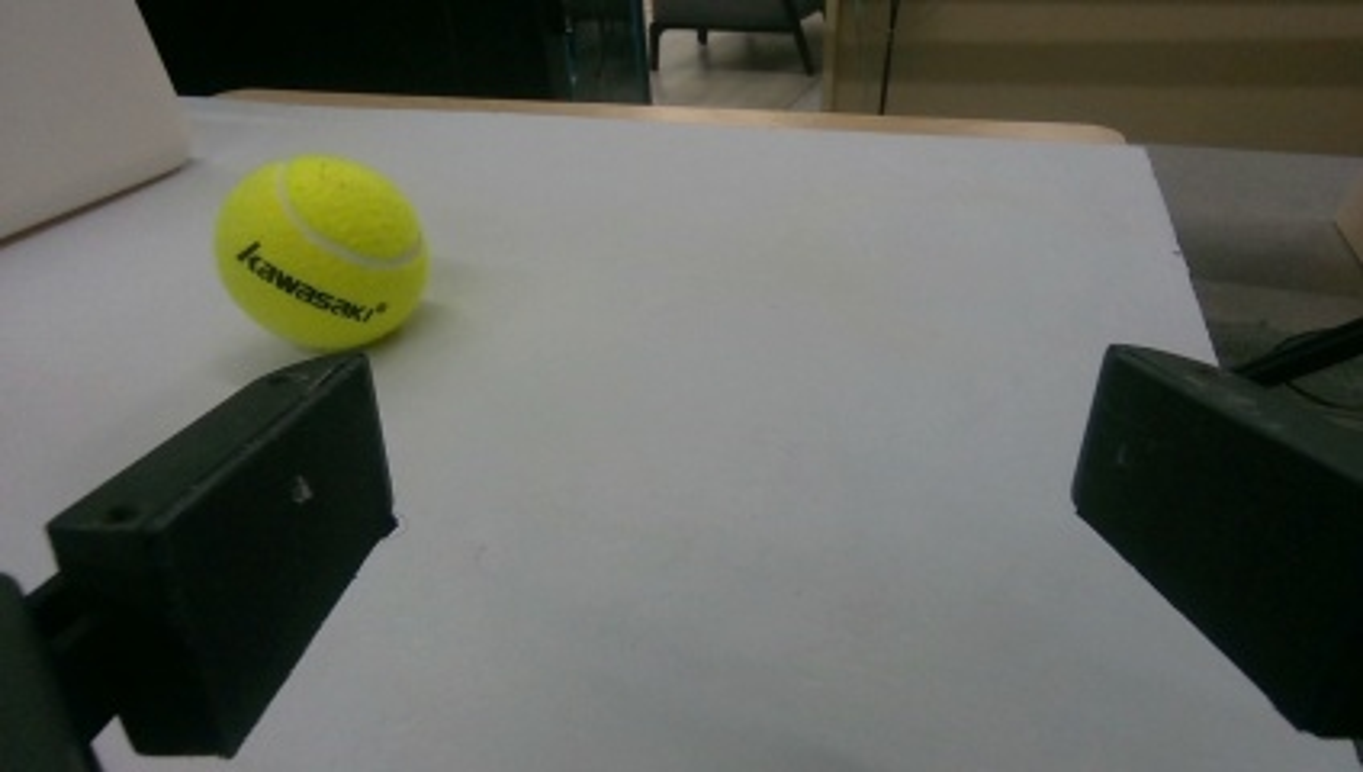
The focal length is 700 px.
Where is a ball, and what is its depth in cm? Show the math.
Pixel: (323, 252)
Edge pixels: (226, 284), (415, 221)
Apparent span = sqrt((415 - 226)**2 + (284 - 221)**2) = 199 px
Real span ~ 6.2 cm
Distance = focal length * real span / apparent span = 700 * 6.2 / 199 = 21.8 cm
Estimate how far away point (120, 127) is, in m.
0.396
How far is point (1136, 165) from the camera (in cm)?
33.0
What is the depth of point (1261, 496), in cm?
6.7
